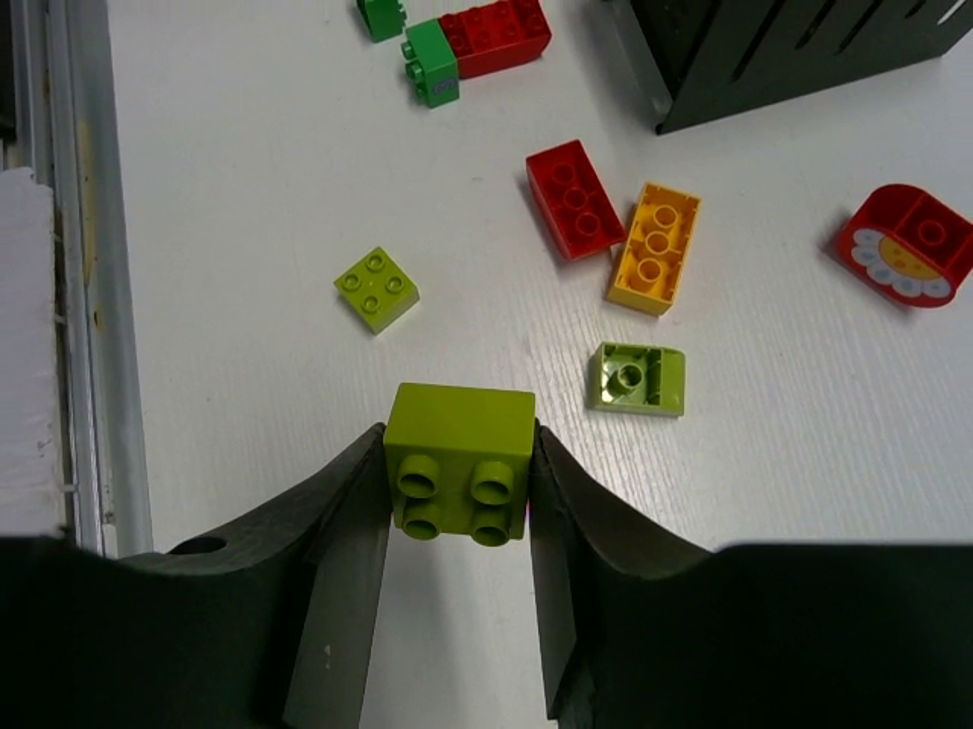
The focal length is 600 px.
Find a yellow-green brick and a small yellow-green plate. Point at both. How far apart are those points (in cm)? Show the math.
Yellow-green brick: at (459, 463), depth ~ 12.7 cm
Small yellow-green plate: at (377, 290), depth ~ 31.0 cm
Offset in the image plane ~ 8.0 cm
Depth offset = 31.0 - 12.7 = 18.3 cm
Straight-line distance = sqrt(offset in the image plane**2 + depth offset**2) = sqrt(8.0**2 + 18.3**2) = 20.0 cm
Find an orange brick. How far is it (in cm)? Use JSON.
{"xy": [654, 248], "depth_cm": 32.5}
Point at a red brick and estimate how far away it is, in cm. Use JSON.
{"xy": [576, 199], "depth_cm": 32.3}
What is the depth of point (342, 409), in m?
0.315
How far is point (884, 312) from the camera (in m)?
0.327
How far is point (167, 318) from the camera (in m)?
0.326
